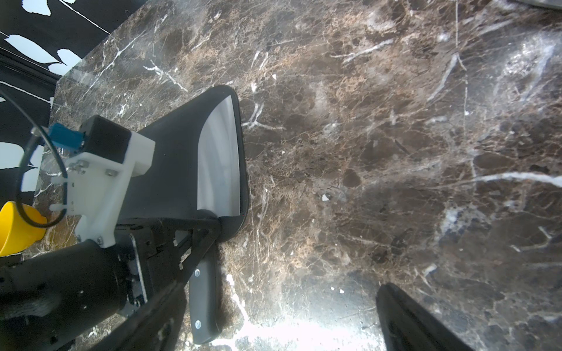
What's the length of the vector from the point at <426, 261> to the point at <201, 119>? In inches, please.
11
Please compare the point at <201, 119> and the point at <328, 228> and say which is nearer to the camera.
point at <328, 228>
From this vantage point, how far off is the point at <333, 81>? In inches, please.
8
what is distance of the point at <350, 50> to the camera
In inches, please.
8
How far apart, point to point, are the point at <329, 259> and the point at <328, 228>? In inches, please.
1
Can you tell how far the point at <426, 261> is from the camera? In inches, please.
6
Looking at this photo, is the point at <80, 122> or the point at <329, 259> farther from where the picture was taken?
point at <80, 122>
